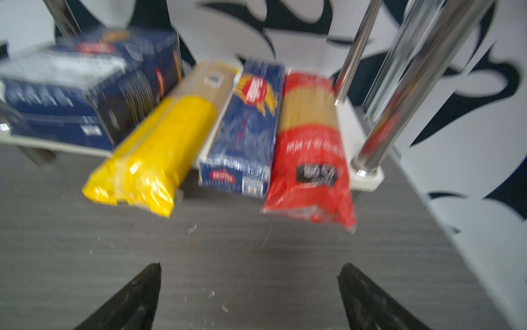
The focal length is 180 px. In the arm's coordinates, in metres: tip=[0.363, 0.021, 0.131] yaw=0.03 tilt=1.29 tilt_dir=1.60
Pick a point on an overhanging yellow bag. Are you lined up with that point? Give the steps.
Overhanging yellow bag: pixel (138, 178)
Where the gripper would land if it went straight down: (247, 321)
Offset right in the picture ≈ -0.098 m
Offset up in the picture ≈ 0.078 m
Picture right, in the arm's axes = (cos(yaw), sin(yaw)) = (cos(0.03), sin(0.03)) = (1.000, 0.030)
Picture up, in the arm's axes = (-sin(yaw), cos(yaw)) = (-0.030, 1.000)
Move = offset right × picture right + offset up × picture up = -0.098 × (1.000, 0.030) + 0.078 × (-0.030, 1.000) = (-0.100, 0.075) m
Goal = tip + move = (0.363, 0.021) + (-0.100, 0.075) = (0.263, 0.096) m
Length of the move = √((-0.100)² + 0.075²) = 0.125 m
Lined up (within 0.02 m)? 0.125 ≥ 0.02, so no
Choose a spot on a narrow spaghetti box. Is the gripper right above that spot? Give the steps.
Narrow spaghetti box: pixel (235, 168)
Where the gripper would land if it went straight down: (247, 321)
Offset right in the picture ≈ -0.013 m
Offset up in the picture ≈ 0.084 m
Picture right, in the arm's axes = (cos(yaw), sin(yaw)) = (cos(0.03), sin(0.03)) = (1.000, 0.030)
Picture up, in the arm's axes = (-sin(yaw), cos(yaw)) = (-0.030, 1.000)
Move = offset right × picture right + offset up × picture up = -0.013 × (1.000, 0.030) + 0.084 × (-0.030, 1.000) = (-0.016, 0.084) m
Goal = tip + move = (0.363, 0.021) + (-0.016, 0.084) = (0.347, 0.105) m
Length of the move = √((-0.016)² + 0.084²) = 0.086 m
Lined up (within 0.02 m)? 0.086 ≥ 0.02, so no
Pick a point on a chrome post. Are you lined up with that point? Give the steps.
Chrome post: pixel (462, 14)
Where the gripper would land if it went straight down: (247, 321)
Offset right in the picture ≈ 0.138 m
Offset up in the picture ≈ 0.117 m
Picture right, in the arm's axes = (cos(yaw), sin(yaw)) = (cos(0.03), sin(0.03)) = (1.000, 0.030)
Picture up, in the arm's axes = (-sin(yaw), cos(yaw)) = (-0.030, 1.000)
Move = offset right × picture right + offset up × picture up = 0.138 × (1.000, 0.030) + 0.117 × (-0.030, 1.000) = (0.134, 0.121) m
Goal = tip + move = (0.363, 0.021) + (0.134, 0.121) = (0.497, 0.142) m
Length of the move = √(0.134² + 0.121²) = 0.181 m
Lined up (within 0.02 m)? 0.181 ≥ 0.02, so no
